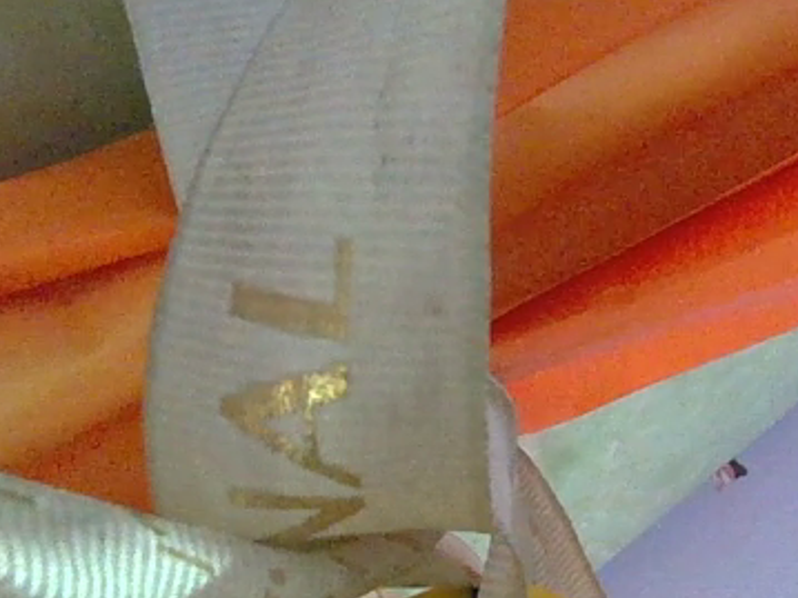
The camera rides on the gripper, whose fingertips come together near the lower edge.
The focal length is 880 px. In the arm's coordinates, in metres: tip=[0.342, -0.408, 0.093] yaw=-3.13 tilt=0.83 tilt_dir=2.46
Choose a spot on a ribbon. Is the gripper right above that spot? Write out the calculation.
Ribbon: pixel (343, 334)
Going straight down, the gripper lands at: (163, 184)
Gap right in the image: about -0.002 m
Gap up in the image: about 0.033 m, ignoring height (the point only appears below the landing spot because of the viewpoint)
Image right, in the arm's axes = (cos(yaw), sin(yaw)) = (cos(-3.13), sin(-3.13)) = (-1.000, -0.012)
Image up, in the arm's axes = (-sin(yaw), cos(yaw)) = (0.012, -1.000)
Move = gap right * image right + gap up * image up = -0.002 * (-1.000, -0.012) + 0.033 * (0.012, -1.000) = (0.002, -0.033) m
Goal = tip + move = (0.342, -0.408) + (0.002, -0.033) = (0.344, -0.441) m
Distance to move = sqrt(0.002^2 + (-0.033)^2) = 0.033 m
Lined up (within 0.02 m)? 0.033 >= 0.02, so no
